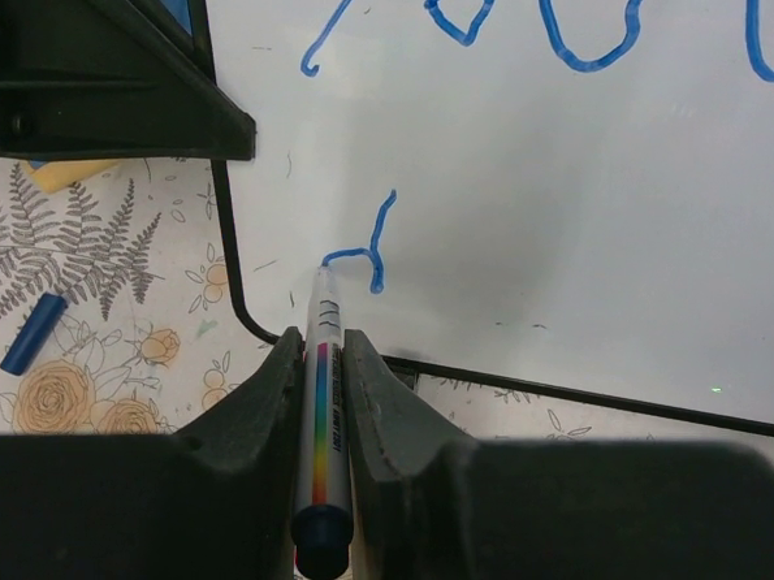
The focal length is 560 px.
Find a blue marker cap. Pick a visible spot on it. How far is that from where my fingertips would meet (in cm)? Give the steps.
Where the fingertips would meet: at (326, 343), depth: about 14.9 cm
Blue marker cap: at (50, 307), depth: about 27.5 cm
Forward = object depth - fingertip depth = 27.5 - 14.9 = 12.6 cm
Right of the fingertips: about -13.7 cm
Down from the fingertips: about -0.2 cm
Straight-line distance = sqrt(forward^2 + right^2 + down^2) = sqrt(12.6^2 + (-13.7)^2 + (-0.2)^2) = 18.6 cm
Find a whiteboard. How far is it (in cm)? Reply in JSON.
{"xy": [628, 238], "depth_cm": 17.7}
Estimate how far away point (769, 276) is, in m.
0.173
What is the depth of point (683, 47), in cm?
14.4
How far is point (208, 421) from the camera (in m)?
0.086
